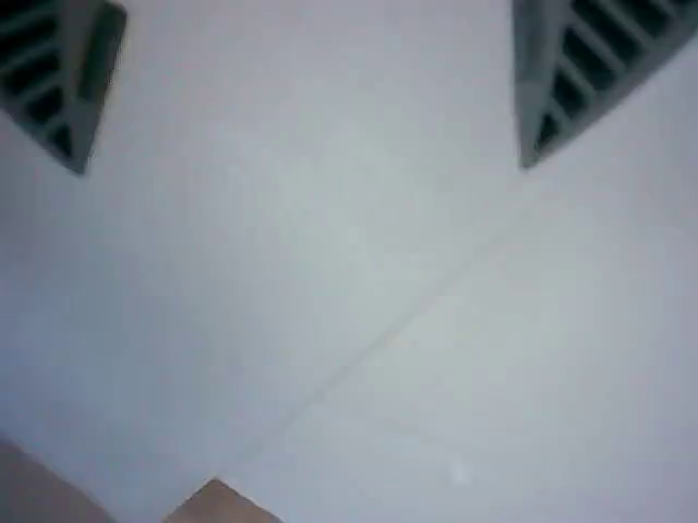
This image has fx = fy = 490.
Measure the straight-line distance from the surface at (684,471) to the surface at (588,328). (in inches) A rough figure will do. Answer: approx. 3 inches
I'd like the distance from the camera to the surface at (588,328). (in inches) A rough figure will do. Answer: approx. 9 inches
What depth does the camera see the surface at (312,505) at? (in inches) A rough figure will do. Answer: approx. 7 inches
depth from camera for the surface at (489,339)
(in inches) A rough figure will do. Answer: approx. 9 inches
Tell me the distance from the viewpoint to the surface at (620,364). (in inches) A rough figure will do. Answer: approx. 9 inches
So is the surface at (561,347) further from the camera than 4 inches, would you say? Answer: yes
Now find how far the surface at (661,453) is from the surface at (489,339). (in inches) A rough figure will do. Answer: approx. 4 inches
